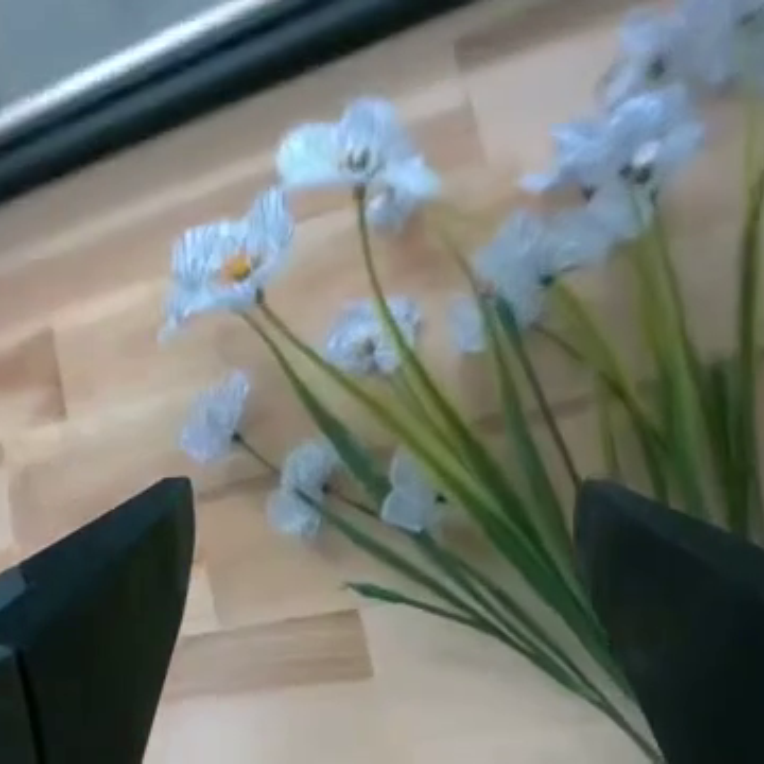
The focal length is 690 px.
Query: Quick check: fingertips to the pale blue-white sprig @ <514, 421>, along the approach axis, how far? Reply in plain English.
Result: Approx. 0.098 m.
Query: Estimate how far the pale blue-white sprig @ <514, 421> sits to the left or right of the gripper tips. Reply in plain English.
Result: My estimate is 0.048 m to the right.
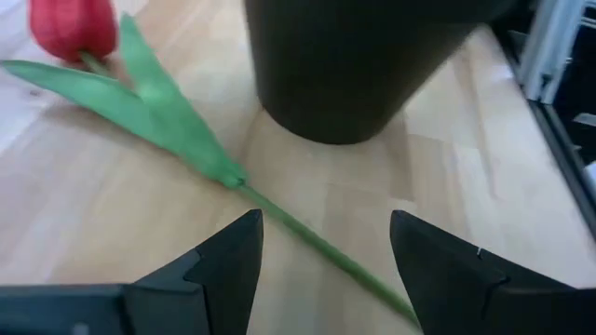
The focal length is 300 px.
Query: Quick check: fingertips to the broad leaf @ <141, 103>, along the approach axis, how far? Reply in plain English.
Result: Approx. 0.036 m.
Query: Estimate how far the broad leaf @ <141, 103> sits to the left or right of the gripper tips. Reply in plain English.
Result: My estimate is 0.080 m to the left.
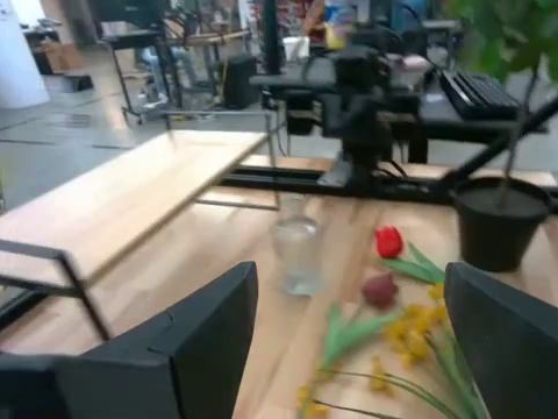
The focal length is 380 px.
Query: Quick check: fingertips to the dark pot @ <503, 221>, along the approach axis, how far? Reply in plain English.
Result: Approx. 0.330 m.
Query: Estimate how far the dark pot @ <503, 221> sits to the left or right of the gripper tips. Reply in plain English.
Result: My estimate is 0.215 m to the right.
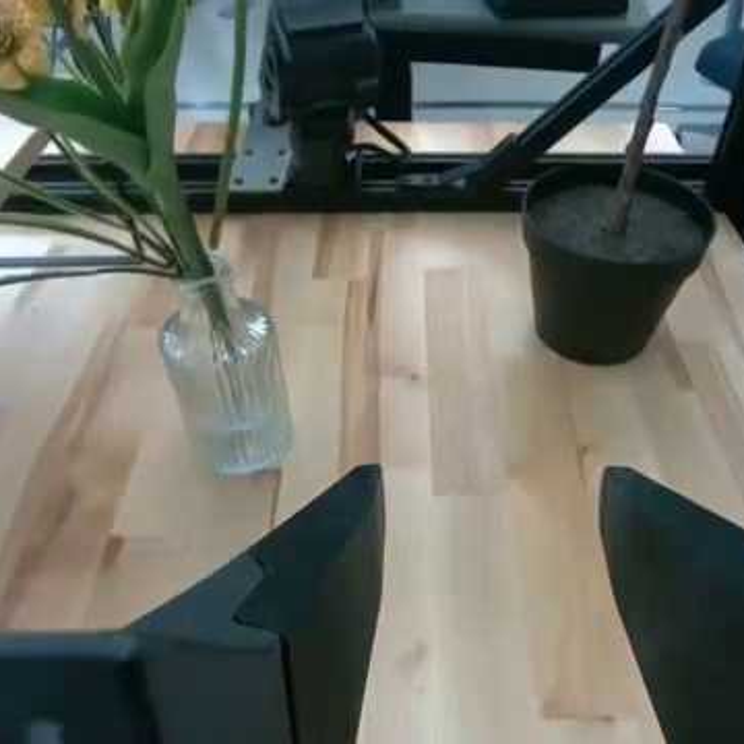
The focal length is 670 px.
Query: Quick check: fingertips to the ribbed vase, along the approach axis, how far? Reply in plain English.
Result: Approx. 0.225 m.
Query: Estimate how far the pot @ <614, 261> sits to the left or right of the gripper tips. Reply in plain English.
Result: My estimate is 0.095 m to the right.
